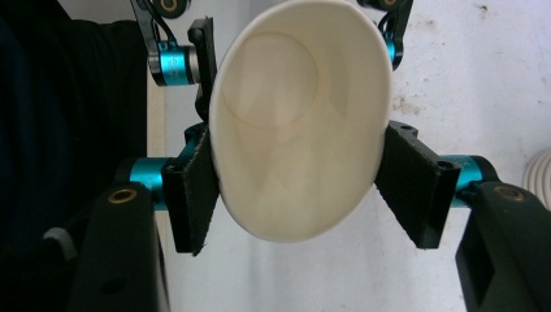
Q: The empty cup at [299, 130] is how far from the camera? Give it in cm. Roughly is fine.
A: 12 cm
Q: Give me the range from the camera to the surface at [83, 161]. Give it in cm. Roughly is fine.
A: 28 cm
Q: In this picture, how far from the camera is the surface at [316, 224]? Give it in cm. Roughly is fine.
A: 10 cm
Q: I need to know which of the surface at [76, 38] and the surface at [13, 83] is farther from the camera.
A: the surface at [76, 38]
